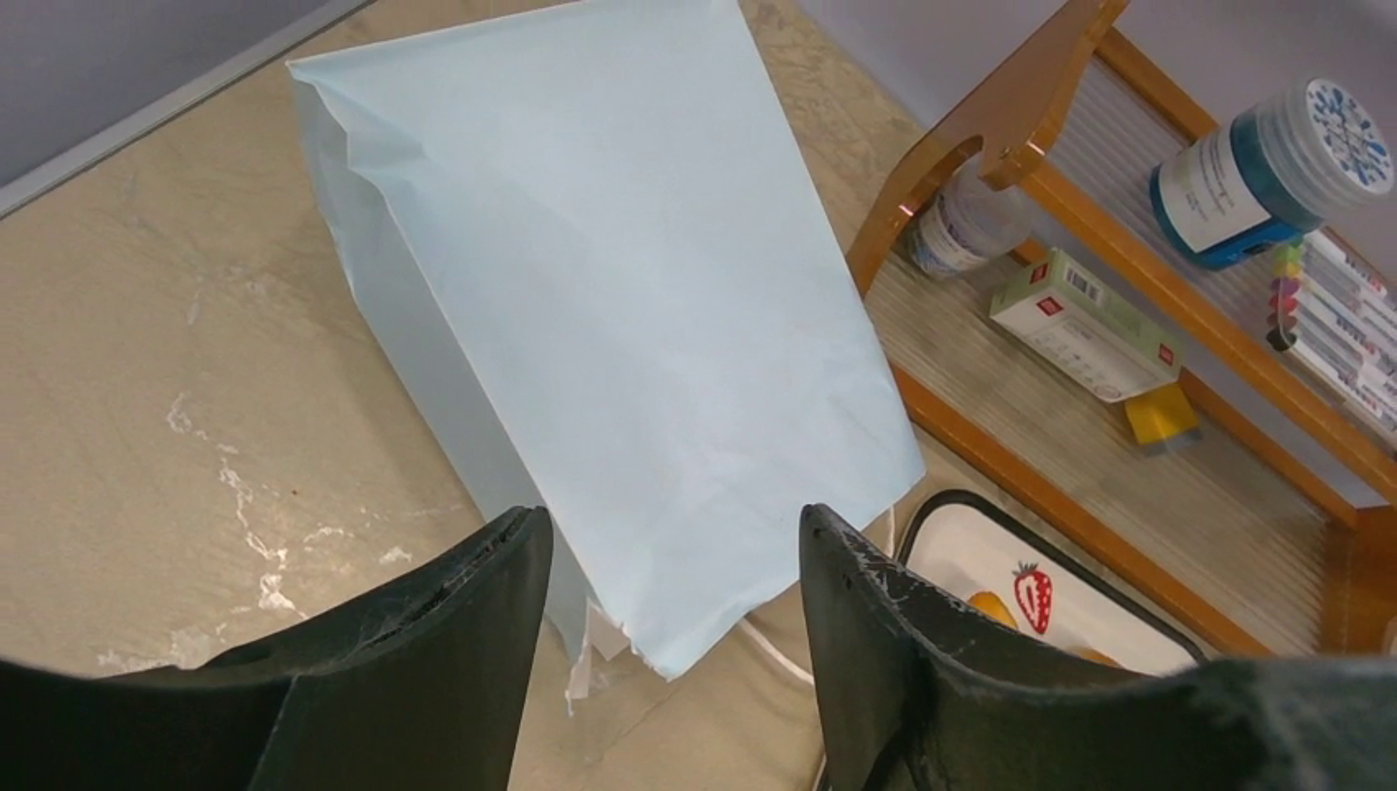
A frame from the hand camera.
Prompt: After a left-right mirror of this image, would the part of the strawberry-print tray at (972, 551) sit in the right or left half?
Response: Left.

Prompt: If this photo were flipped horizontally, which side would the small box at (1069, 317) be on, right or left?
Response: Left.

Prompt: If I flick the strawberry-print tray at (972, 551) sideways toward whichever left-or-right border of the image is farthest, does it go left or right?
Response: Left.

